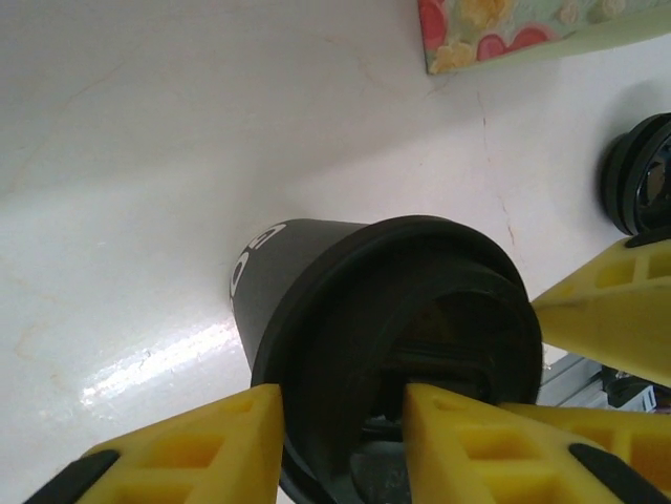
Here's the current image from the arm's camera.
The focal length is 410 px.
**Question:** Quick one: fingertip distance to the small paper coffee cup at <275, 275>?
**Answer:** 6 centimeters.

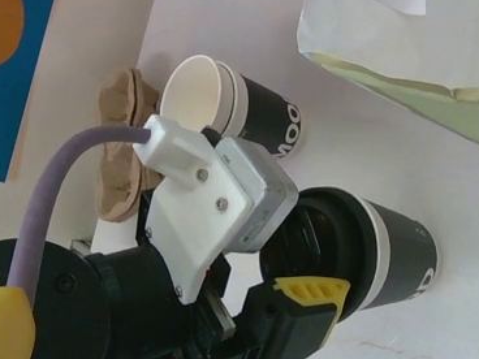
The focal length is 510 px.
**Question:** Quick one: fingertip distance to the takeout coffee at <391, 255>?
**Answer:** 25 centimeters.

